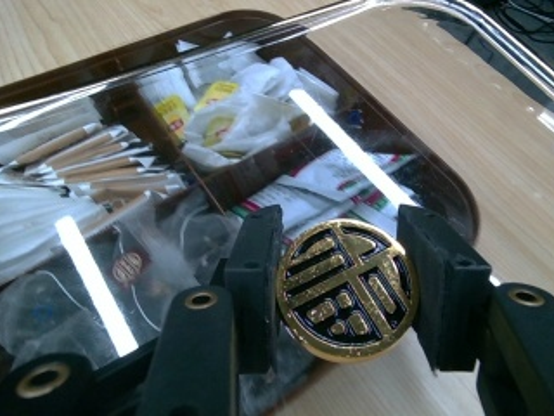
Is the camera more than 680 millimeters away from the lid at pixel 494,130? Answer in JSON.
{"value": false}

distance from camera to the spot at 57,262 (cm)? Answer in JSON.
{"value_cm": 20.2}

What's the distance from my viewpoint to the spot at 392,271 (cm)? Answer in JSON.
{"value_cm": 8.2}

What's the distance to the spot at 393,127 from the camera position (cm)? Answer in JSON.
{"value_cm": 24.4}

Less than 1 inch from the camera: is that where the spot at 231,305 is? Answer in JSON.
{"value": false}

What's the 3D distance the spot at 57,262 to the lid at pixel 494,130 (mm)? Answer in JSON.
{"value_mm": 345}

